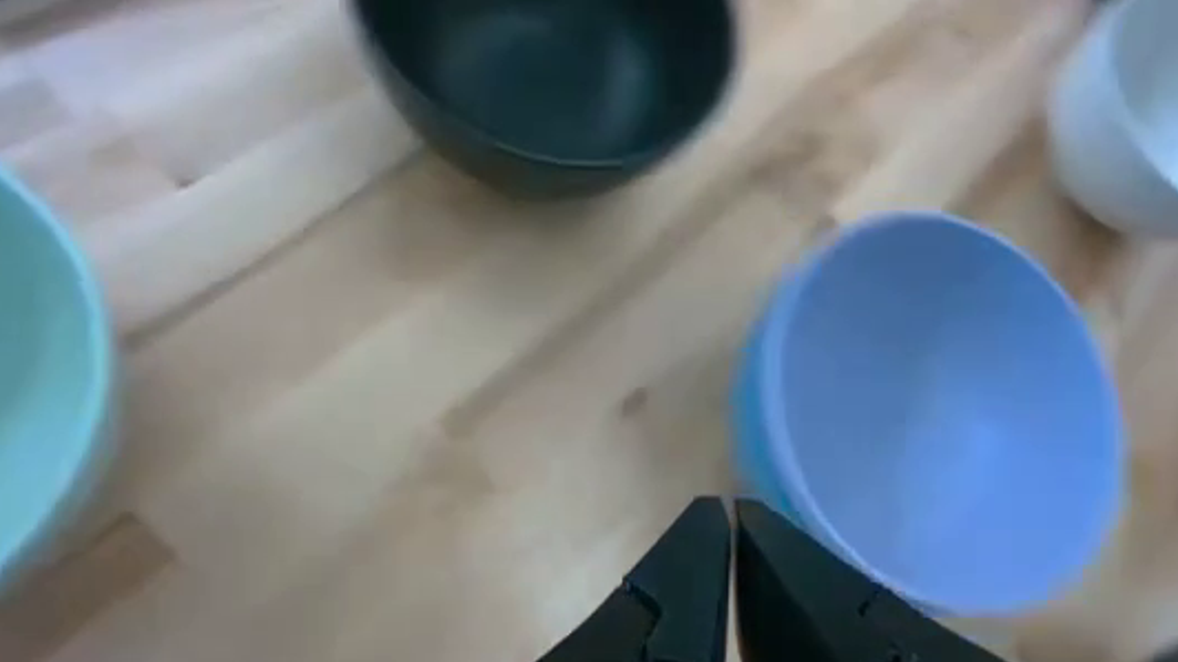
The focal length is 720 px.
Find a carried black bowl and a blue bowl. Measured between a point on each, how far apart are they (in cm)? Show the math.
Carried black bowl: at (556, 87), depth ≈ 32.2 cm
Blue bowl: at (926, 410), depth ≈ 32.8 cm
Gap in the image plane ≈ 22.3 cm
Depth gap = 32.8 - 32.2 = 0.6 cm
Distance = sqrt(gap in the image plane^2 + depth gap^2) = sqrt(22.3^2 + 0.6^2) = 22.3 cm
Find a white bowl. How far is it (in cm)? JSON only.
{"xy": [1176, 127], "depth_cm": 44.4}
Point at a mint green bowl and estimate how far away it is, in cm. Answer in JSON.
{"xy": [29, 326], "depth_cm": 22.5}
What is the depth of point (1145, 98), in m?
0.441
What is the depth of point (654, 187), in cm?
34.6
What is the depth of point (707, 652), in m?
0.062
